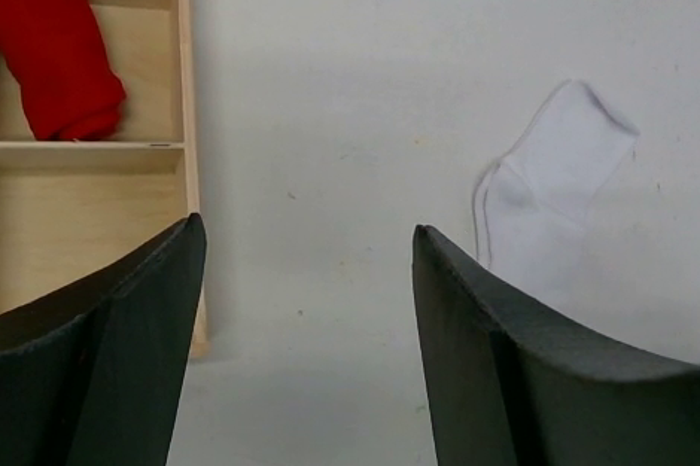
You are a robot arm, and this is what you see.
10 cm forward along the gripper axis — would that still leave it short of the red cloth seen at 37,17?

yes

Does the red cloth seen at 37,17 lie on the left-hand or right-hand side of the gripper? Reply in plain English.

My answer: left.

